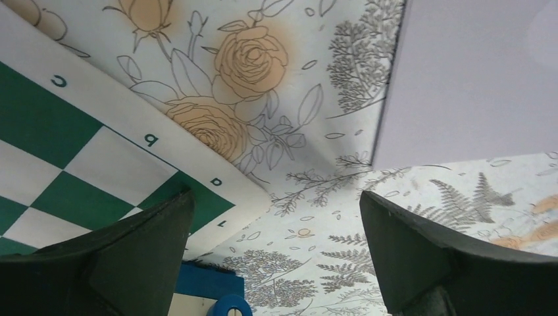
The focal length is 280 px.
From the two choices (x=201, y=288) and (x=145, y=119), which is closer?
(x=145, y=119)

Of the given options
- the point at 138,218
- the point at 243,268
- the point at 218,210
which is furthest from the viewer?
the point at 243,268

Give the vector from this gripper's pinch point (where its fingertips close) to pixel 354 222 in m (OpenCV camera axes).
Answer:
(0.049, 0.021, 0.031)

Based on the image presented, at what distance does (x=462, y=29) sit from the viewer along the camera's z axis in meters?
0.103

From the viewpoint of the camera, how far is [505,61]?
0.113 metres

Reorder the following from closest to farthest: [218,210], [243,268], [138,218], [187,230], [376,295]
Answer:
[138,218]
[187,230]
[218,210]
[243,268]
[376,295]

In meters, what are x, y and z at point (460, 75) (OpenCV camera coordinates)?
(0.074, -0.035, 0.116)

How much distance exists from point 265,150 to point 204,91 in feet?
0.128

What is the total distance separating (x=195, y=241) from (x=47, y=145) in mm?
92

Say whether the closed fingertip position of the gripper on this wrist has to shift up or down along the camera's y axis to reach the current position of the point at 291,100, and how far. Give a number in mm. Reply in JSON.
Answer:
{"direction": "up", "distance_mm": 44}

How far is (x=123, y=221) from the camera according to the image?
9.9 centimetres

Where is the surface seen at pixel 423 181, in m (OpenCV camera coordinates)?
(0.081, 0.011, 0.159)

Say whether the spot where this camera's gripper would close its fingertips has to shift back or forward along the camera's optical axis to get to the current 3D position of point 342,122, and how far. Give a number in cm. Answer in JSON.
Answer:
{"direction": "back", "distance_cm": 2.2}

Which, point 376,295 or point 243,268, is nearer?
point 243,268

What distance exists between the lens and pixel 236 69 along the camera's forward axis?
10.7cm

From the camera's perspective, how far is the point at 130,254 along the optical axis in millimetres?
86

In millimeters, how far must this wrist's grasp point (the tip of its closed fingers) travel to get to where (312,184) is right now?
21

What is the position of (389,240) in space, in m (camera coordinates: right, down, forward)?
(0.043, 0.031, 0.111)

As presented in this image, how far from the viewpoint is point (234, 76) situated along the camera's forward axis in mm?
109

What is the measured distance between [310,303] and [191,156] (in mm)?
198

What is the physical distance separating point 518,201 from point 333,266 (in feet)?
0.426

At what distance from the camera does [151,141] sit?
12.4 centimetres

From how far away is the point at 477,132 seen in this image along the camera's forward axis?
0.137m

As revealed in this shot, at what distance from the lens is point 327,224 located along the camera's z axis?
17.8 centimetres

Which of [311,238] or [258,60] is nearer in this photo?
[258,60]

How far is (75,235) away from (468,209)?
0.794ft
